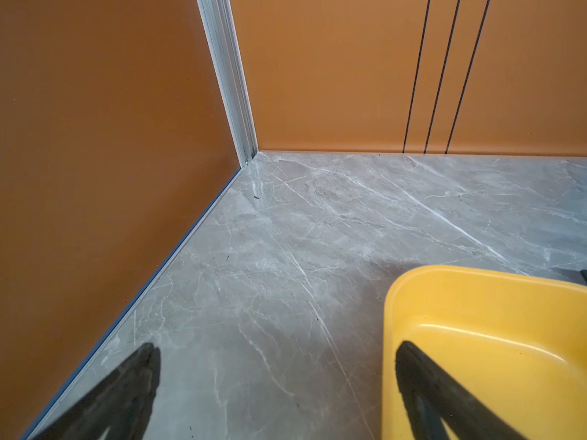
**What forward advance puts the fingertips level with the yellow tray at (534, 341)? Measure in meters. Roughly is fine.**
Along the gripper's pointing direction, the yellow tray at (534, 341) lies ahead of the fingertips by 0.07 m.

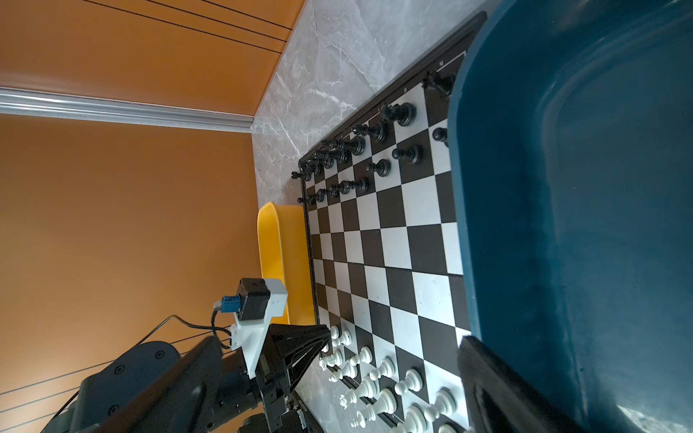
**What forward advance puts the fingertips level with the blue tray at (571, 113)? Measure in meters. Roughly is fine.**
Along the gripper's pointing direction, the blue tray at (571, 113) lies ahead of the fingertips by 0.07 m.

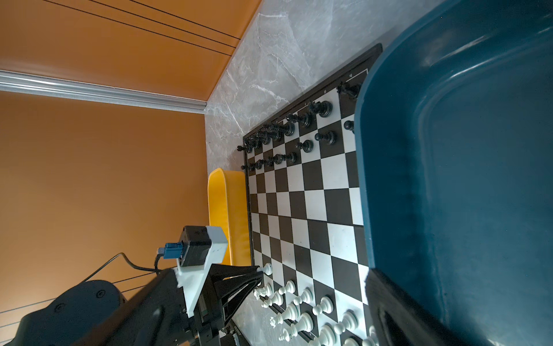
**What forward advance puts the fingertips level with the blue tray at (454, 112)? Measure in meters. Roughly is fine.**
Along the gripper's pointing direction, the blue tray at (454, 112) lies ahead of the fingertips by 0.08 m.

